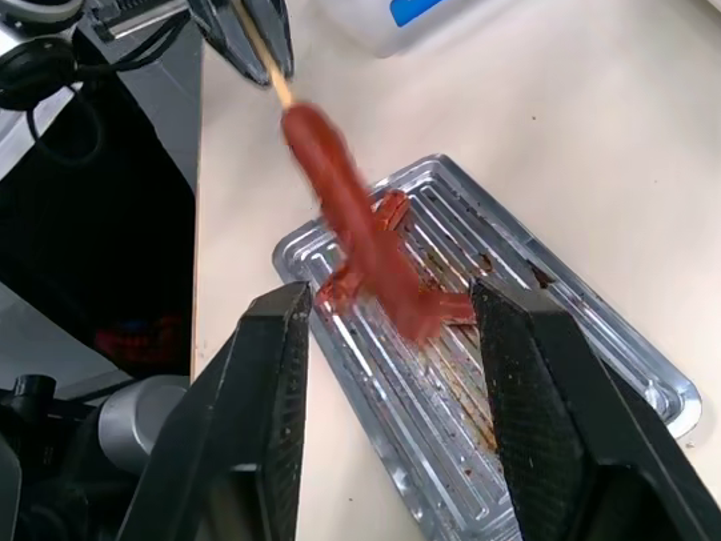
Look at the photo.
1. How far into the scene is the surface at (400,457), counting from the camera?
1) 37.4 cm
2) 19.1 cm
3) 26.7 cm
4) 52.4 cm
3)
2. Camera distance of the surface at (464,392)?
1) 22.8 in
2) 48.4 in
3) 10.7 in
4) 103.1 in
3)
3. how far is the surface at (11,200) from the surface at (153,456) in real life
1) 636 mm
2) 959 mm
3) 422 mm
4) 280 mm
1)
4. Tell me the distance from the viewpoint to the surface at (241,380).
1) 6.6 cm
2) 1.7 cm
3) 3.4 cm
1)
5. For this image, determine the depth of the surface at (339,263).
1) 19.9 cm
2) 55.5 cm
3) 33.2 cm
3)
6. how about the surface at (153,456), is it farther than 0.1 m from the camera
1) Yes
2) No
2)
